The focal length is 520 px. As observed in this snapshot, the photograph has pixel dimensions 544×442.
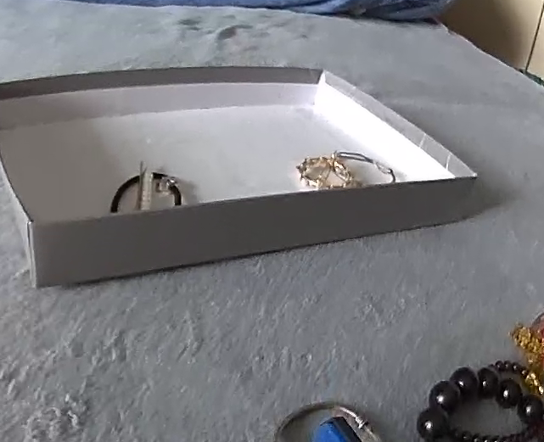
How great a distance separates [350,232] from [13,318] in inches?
7.46

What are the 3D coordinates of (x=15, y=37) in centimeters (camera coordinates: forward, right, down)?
(53.5, -28.3, -22.5)

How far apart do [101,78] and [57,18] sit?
1.180 feet

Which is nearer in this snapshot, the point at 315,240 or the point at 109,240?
the point at 109,240

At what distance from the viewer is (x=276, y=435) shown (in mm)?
183

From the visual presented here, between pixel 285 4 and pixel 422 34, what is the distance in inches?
11.34

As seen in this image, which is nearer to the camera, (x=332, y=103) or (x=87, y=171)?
(x=87, y=171)

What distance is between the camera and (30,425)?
0.161m

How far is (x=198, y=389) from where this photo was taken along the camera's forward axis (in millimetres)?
196

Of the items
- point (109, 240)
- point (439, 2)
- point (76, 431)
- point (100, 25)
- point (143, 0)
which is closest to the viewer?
point (76, 431)

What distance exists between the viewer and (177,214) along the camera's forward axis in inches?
8.94

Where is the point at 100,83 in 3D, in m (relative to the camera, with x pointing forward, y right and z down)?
(0.368, -0.123, -0.105)

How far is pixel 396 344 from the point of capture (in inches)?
9.61

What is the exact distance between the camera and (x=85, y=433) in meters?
0.166

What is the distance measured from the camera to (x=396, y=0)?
1.021m

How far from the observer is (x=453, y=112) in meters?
0.606

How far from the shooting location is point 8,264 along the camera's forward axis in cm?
22.7

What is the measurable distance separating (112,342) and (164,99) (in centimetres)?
24.7

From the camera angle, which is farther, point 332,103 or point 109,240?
point 332,103

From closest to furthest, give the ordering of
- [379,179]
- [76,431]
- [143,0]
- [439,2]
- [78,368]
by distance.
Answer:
[76,431] < [78,368] < [379,179] < [143,0] < [439,2]

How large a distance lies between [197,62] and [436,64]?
455 mm

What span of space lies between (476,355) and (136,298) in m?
0.175

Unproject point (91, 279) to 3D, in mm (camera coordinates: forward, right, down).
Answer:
(226, -82, 26)
